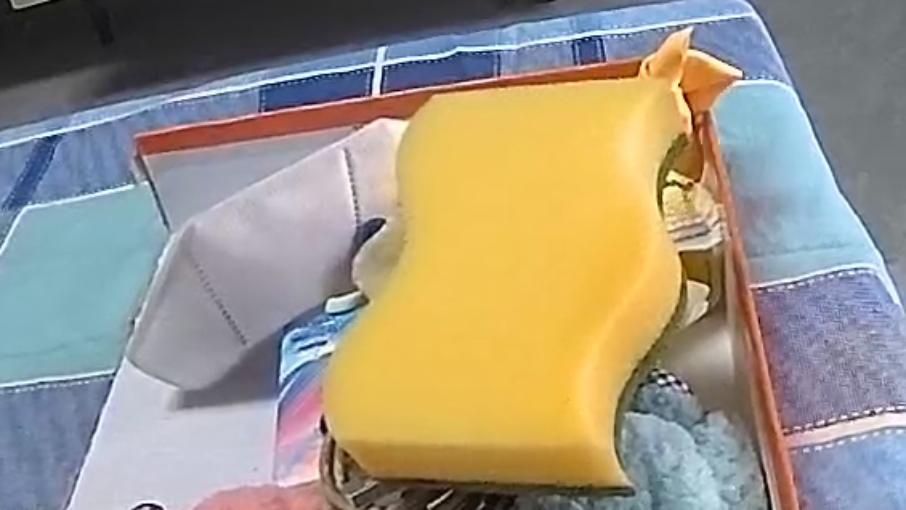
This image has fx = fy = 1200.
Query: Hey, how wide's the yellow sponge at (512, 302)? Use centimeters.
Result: around 7 centimeters
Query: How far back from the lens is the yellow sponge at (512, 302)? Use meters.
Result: around 0.26 meters
